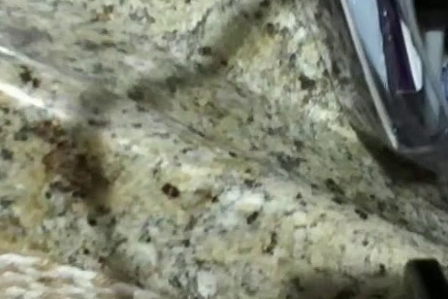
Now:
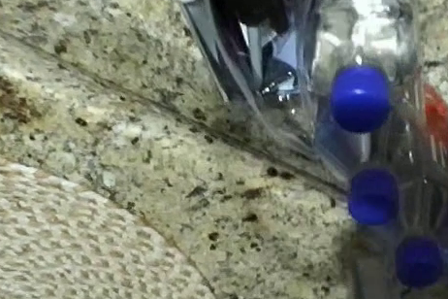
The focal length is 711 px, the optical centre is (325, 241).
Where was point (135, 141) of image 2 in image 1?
[252, 218]
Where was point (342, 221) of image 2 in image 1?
out of view
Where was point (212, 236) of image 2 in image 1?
out of view
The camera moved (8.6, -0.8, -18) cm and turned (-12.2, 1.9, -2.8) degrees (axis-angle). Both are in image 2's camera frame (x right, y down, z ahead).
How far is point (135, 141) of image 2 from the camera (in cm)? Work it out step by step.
In image 1: (252, 218)
Lens distortion: small
Without the rotation = (252, 218) rotated by (12.2, -1.9, 2.8) degrees = (230, 58)
Disparity in x = 230 - 135 = 95 px
Pixels from centre = 230 - 325 = -95 px
Depth = (focal length · move right - pixels from centre · move ahead) / disparity = (711 · 8.6 - (-95) · (-18)) / 95 = (6114.6 - 1710) / 95 = 4404.6 / 95 = 46.4 cm
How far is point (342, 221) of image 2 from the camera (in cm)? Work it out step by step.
In image 1: out of view, so can't triangulate
Estimated depth ≈ 51.8 cm
